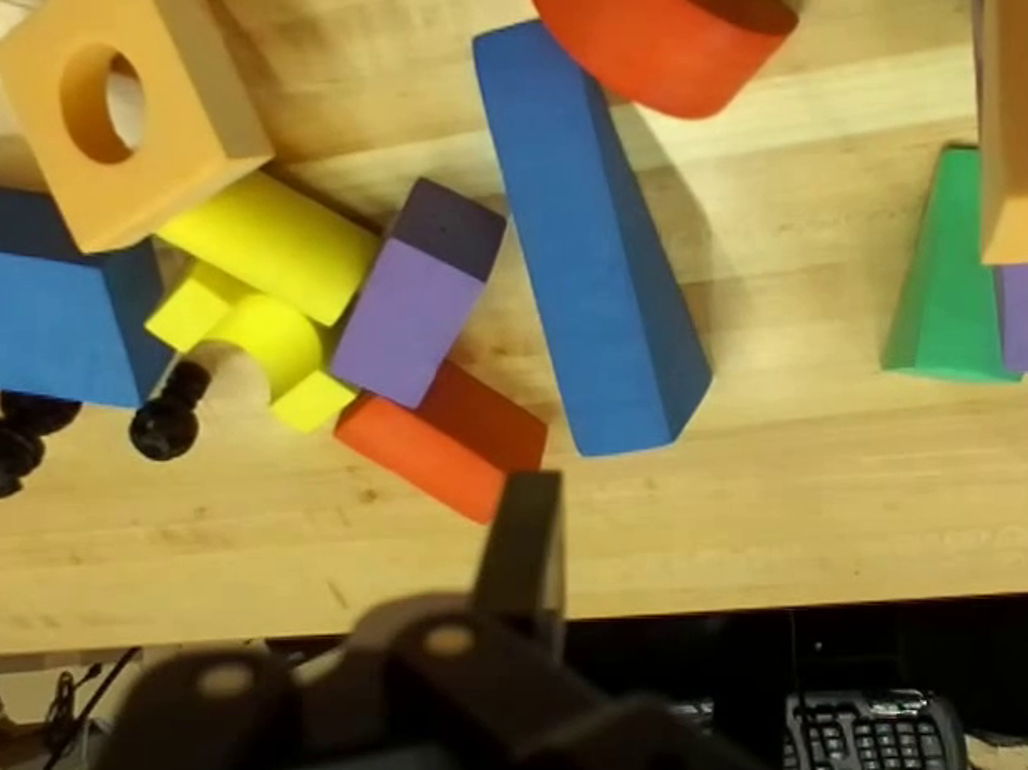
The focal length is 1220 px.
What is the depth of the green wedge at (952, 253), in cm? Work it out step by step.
Real size ≈ 7.8 cm
Edge pixels: (952, 143), (952, 380)
Size in pixels = 380 - 143 = 237 px
Depth = focal length * real size / size in pixels = 1220 * 7.8 / 237 = 40.2 cm
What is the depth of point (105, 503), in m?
0.601
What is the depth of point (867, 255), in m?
0.442
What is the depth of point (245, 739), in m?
0.098
